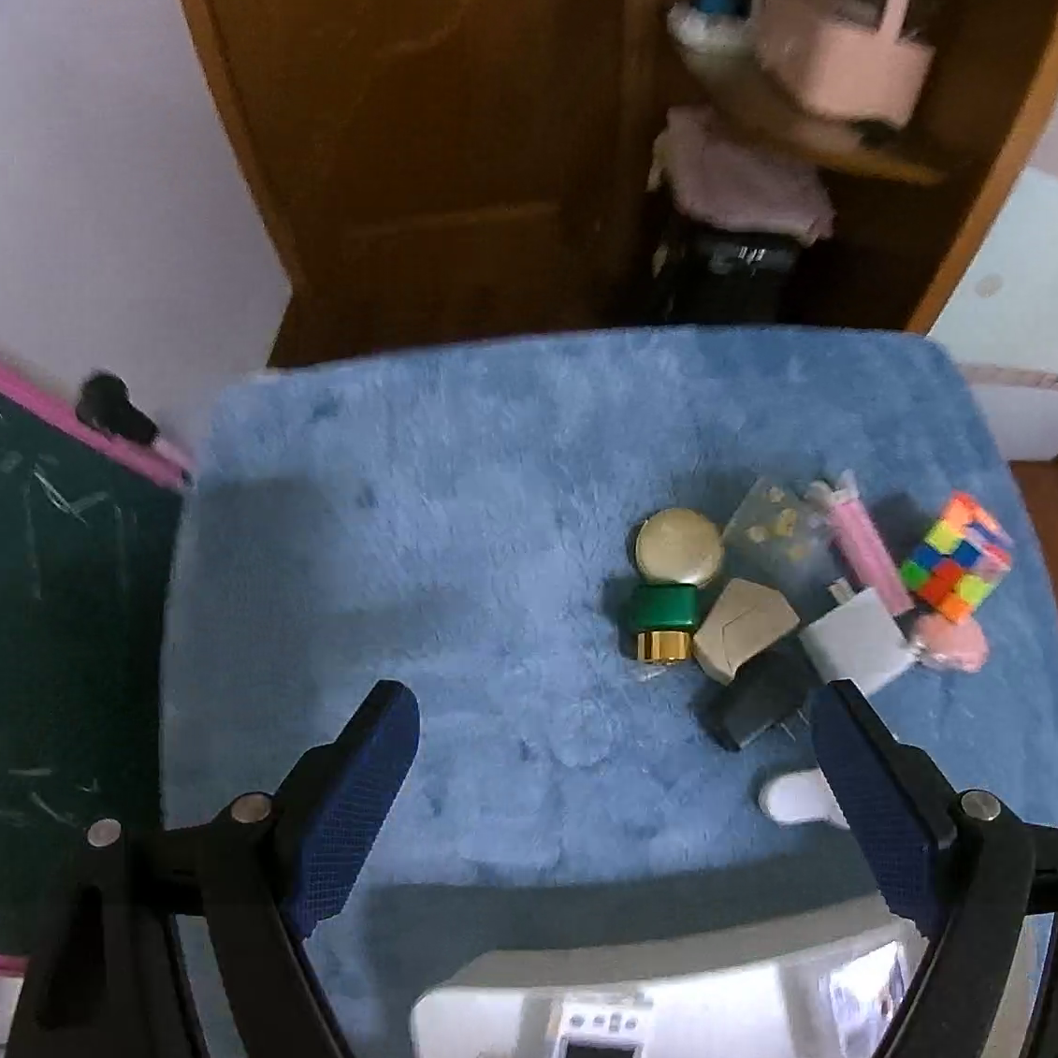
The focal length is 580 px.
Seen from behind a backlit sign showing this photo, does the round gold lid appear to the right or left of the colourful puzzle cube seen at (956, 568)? right
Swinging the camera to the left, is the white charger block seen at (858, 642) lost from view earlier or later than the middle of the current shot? earlier
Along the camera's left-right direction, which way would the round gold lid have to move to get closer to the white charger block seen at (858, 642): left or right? right
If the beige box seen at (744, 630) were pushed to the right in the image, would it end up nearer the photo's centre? no
